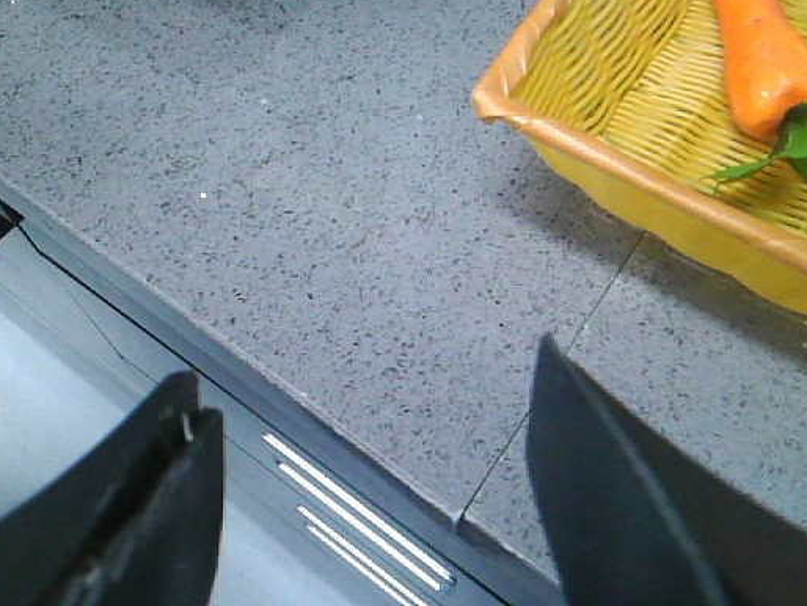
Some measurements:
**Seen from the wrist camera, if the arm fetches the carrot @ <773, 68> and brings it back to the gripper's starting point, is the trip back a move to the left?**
Yes

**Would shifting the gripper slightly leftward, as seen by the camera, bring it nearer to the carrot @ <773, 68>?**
No

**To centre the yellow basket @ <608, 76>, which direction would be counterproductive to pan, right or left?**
Left

